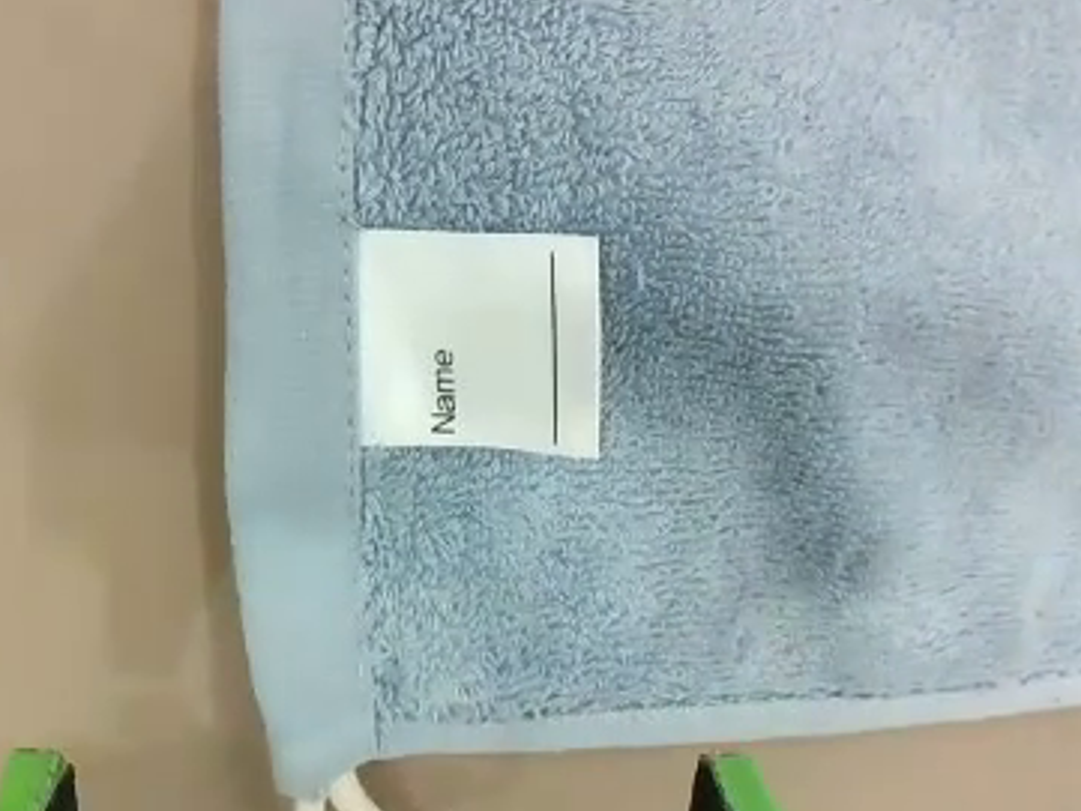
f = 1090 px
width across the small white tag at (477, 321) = 0.034 m
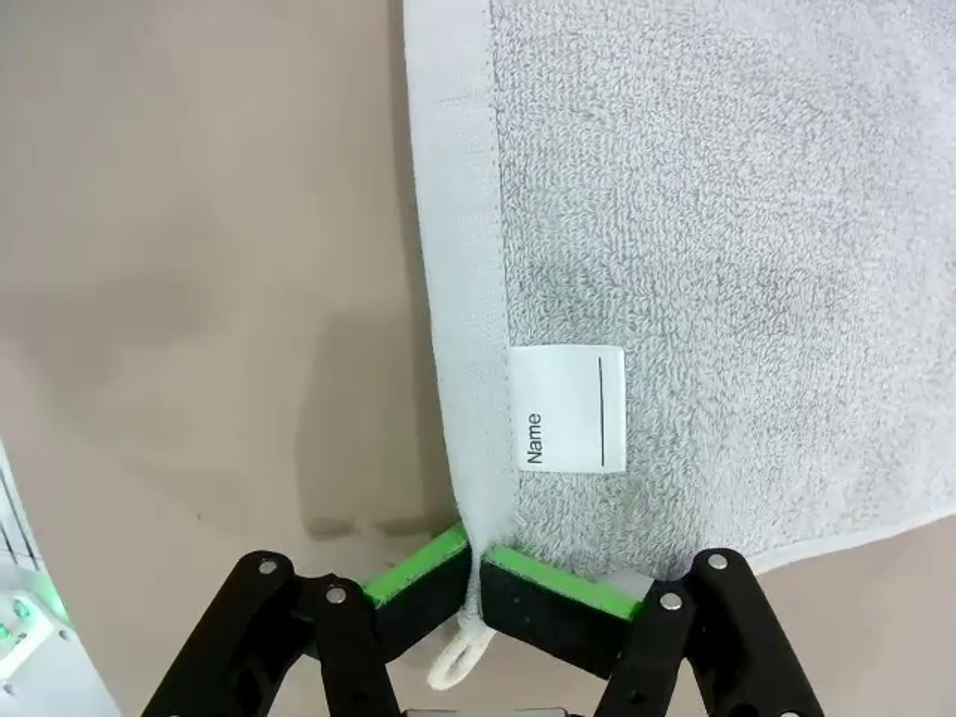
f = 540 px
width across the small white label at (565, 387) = 0.027 m
